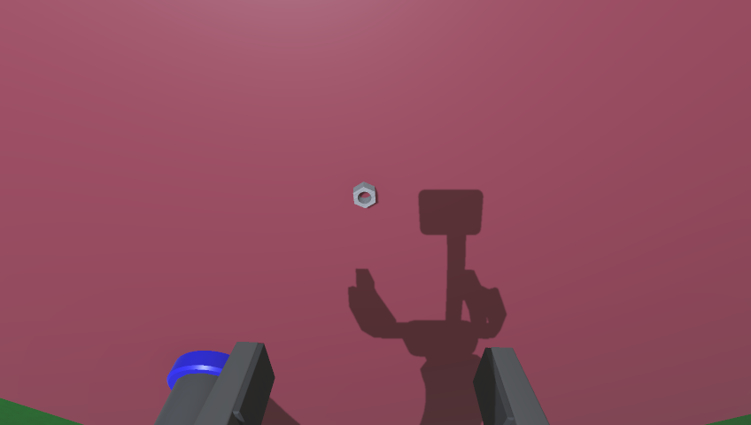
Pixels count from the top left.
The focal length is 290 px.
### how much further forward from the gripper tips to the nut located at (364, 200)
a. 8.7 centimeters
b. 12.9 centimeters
b.

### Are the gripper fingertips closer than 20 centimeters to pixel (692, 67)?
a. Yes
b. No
b.

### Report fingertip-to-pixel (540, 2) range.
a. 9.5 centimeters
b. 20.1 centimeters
b.

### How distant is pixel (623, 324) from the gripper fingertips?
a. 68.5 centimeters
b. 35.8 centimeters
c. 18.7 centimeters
b.

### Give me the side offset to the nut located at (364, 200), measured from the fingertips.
Left: 1.0 centimeters

